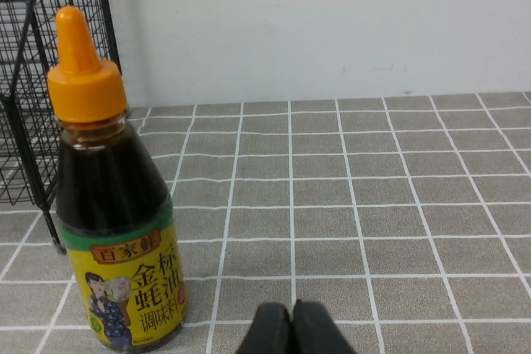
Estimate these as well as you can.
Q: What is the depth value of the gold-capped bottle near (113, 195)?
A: 10.5 inches
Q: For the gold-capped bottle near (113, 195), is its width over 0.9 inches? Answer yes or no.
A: yes
